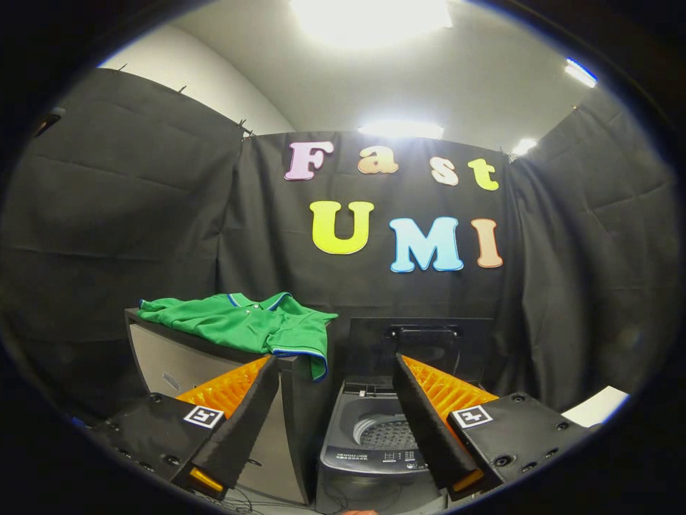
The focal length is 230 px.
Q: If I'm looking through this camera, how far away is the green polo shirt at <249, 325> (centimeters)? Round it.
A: ~33 cm
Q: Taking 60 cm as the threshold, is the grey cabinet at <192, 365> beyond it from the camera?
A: no
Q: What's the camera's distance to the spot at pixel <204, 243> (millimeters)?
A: ~1010 mm
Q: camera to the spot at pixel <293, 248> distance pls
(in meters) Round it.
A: ~1.14 m
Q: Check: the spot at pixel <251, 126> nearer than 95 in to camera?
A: yes
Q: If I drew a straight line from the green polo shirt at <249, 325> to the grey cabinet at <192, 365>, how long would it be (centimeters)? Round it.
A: ~13 cm
